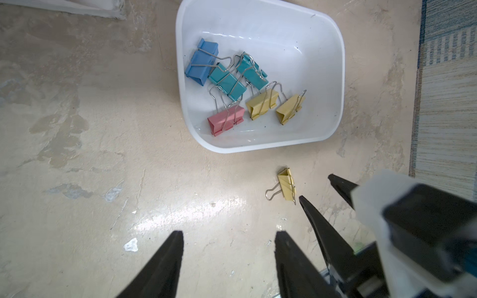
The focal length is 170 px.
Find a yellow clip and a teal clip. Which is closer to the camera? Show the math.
Yellow clip: at (289, 109), depth ≈ 27.7 cm
Teal clip: at (222, 79), depth ≈ 22.5 cm
Comparison: 22.5 < 27.7
Closer: teal clip
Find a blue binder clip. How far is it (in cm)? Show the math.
Location: (254, 73)
Opposite edges: (240, 59), (266, 85)
Apparent size = sqrt((266 - 240)^2 + (85 - 59)^2) = 37 px
Real size ≈ 5.1 cm
Depth = focal length * real size / apparent size = 170 * 5.1 / 37 = 23.4 cm
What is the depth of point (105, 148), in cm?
19.5
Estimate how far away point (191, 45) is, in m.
0.22
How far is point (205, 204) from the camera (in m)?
0.25
